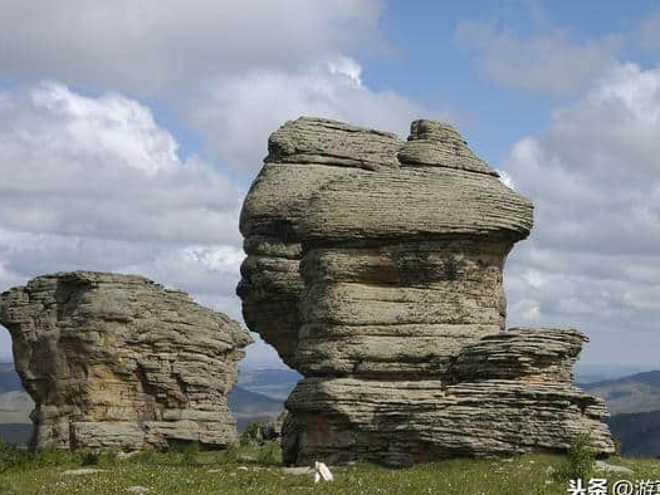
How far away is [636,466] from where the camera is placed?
3843 centimetres

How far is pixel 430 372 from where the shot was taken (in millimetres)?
42508

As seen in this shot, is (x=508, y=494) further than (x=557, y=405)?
No

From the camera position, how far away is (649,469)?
37304mm

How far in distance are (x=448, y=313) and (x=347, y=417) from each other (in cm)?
645

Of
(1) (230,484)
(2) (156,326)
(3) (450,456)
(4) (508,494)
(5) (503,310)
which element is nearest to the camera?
(4) (508,494)

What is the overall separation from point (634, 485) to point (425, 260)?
16938 mm

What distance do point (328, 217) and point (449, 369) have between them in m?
8.56

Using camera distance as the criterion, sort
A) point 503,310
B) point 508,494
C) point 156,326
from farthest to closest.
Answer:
point 156,326
point 503,310
point 508,494

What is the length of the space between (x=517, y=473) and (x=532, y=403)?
544 centimetres

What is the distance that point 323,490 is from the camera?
1158 inches

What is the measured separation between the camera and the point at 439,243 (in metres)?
43.6

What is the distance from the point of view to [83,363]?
58.5 m

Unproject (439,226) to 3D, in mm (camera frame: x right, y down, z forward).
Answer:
(4805, -912, 43228)

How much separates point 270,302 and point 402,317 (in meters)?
13.5

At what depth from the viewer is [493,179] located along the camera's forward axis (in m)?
46.8

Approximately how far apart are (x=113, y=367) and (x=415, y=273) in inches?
910

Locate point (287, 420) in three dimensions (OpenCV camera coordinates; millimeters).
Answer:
(-2102, 8504, 48402)

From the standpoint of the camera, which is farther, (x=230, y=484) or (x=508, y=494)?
(x=230, y=484)

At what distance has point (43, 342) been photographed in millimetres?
60029

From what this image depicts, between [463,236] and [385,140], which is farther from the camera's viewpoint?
[385,140]

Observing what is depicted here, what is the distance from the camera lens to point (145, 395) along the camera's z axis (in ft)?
196

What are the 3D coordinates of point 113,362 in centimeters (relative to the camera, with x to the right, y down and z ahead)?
(-1288, 685, 5860)
